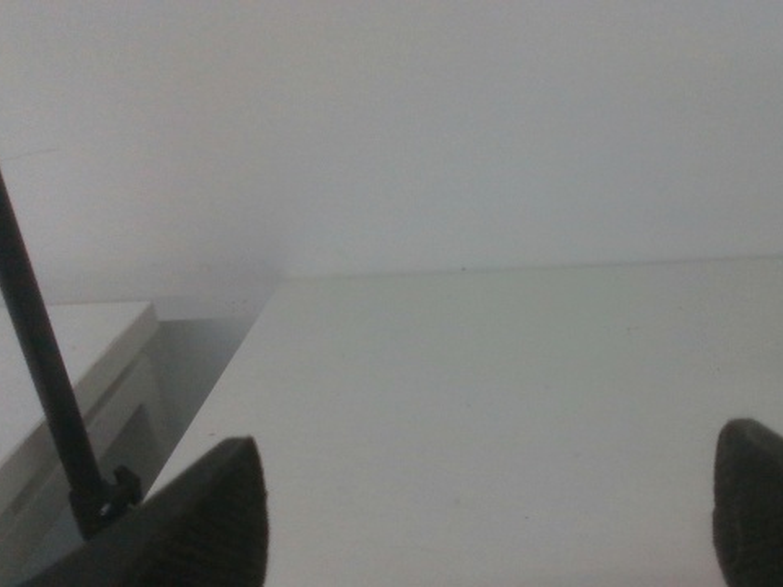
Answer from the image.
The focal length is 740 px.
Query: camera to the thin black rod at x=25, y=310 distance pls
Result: around 40.2 cm
